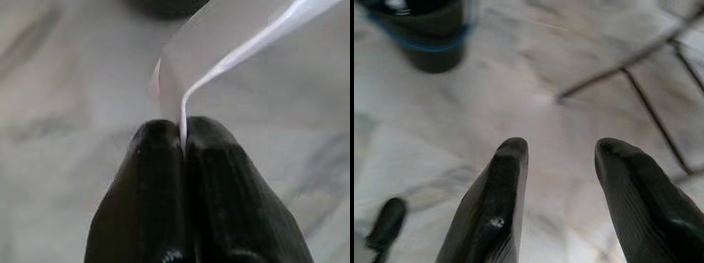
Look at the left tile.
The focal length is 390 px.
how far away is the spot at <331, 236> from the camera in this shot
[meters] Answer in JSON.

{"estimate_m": 0.663}

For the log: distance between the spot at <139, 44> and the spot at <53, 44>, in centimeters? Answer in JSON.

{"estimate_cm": 18.2}

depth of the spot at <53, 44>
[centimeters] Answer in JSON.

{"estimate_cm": 79.4}

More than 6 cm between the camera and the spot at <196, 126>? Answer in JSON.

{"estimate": true}

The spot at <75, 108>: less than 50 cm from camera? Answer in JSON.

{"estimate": false}

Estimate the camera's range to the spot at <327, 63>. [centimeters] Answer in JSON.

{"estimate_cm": 76.8}

